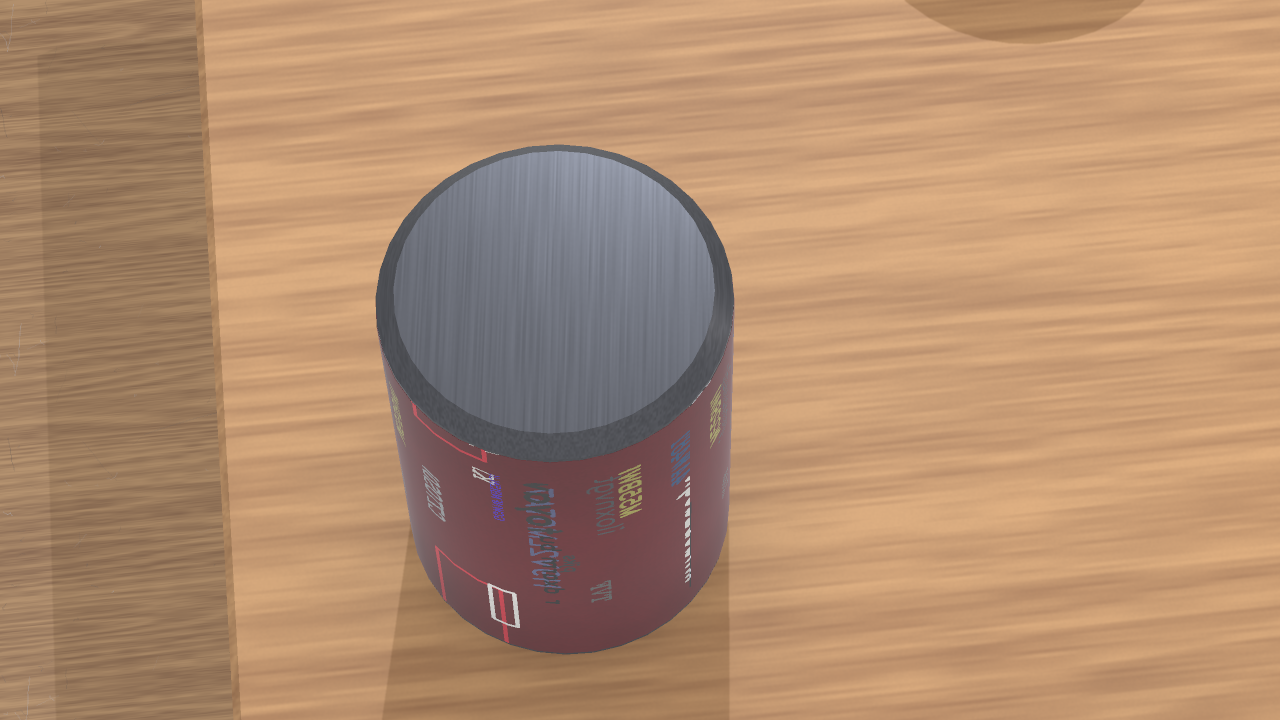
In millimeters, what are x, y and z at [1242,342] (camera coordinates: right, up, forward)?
(144, 4, 811)

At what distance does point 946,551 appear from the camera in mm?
787

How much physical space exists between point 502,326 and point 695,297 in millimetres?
40

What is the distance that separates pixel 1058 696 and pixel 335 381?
187mm

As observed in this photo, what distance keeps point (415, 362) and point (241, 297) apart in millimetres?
143

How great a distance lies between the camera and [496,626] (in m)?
0.77

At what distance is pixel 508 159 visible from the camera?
709 millimetres

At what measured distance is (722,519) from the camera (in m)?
0.77

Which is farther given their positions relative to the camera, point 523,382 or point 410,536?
point 410,536

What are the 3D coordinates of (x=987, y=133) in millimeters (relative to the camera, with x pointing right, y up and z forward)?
(86, 56, 839)

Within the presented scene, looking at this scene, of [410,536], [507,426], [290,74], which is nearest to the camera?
[507,426]

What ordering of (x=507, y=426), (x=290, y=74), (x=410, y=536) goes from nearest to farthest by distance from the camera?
(x=507, y=426), (x=410, y=536), (x=290, y=74)

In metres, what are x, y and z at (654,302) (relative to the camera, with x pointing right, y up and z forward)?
(0.003, 0.012, 0.693)

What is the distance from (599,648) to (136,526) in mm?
891

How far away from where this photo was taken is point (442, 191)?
2.318ft

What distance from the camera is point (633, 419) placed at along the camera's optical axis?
68.2 centimetres

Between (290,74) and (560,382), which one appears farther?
(290,74)

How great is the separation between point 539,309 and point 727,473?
0.270 ft

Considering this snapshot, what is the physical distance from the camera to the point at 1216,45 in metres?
0.85

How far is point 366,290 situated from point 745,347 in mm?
93

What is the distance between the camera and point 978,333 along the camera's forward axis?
81.3 centimetres

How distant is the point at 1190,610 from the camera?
2.557ft
